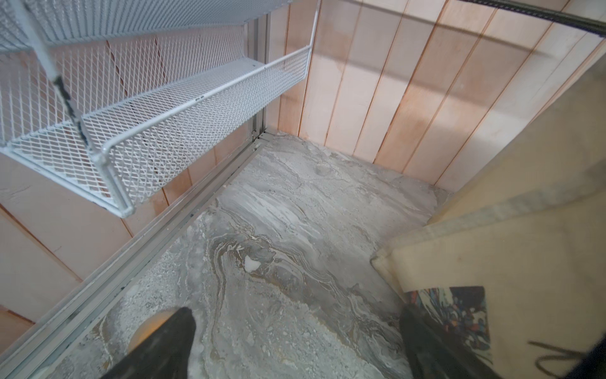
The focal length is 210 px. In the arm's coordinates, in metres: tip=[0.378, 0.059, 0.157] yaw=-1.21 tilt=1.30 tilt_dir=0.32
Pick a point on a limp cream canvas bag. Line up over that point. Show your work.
Limp cream canvas bag: pixel (541, 213)
Going straight down, the gripper lands at: (276, 376)
Gap right in the image: about 0.144 m
Gap up in the image: about 0.051 m
Image right, in the arm's axes = (cos(yaw), sin(yaw)) = (cos(-1.21), sin(-1.21)) = (0.353, -0.936)
Image up, in the arm's axes = (-sin(yaw), cos(yaw)) = (0.936, 0.353)
Move = gap right * image right + gap up * image up = 0.144 * (0.353, -0.936) + 0.051 * (0.936, 0.353) = (0.099, -0.117) m
Target = tip + move = (0.378, 0.059) + (0.099, -0.117) = (0.477, -0.058) m
Length of the move = sqrt(0.099^2 + (-0.117)^2) = 0.153 m
Lined up before moving (within 0.02 m)? 0.153 >= 0.02, so no
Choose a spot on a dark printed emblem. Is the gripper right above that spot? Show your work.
Dark printed emblem: pixel (459, 312)
Going straight down, the gripper lands at: (276, 376)
Gap right in the image: about 0.124 m
Gap up in the image: about 0.023 m
Image right, in the arm's axes = (cos(yaw), sin(yaw)) = (cos(-1.21), sin(-1.21)) = (0.353, -0.936)
Image up, in the arm's axes = (-sin(yaw), cos(yaw)) = (0.936, 0.353)
Move = gap right * image right + gap up * image up = 0.124 * (0.353, -0.936) + 0.023 * (0.936, 0.353) = (0.065, -0.108) m
Target = tip + move = (0.378, 0.059) + (0.065, -0.108) = (0.443, -0.049) m
Length of the move = sqrt(0.065^2 + (-0.108)^2) = 0.126 m
Lined up (within 0.02 m)? 0.126 >= 0.02, so no
